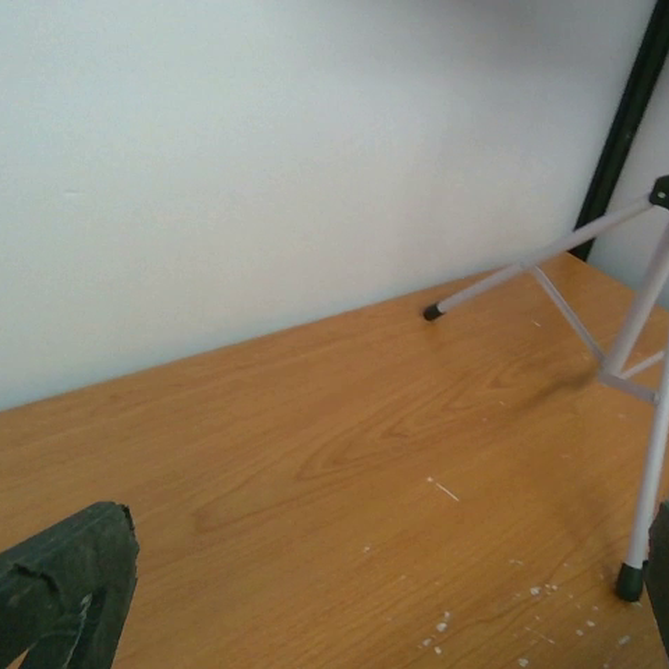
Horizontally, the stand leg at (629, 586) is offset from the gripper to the right.
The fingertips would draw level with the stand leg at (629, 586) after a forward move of 0.223 meters.
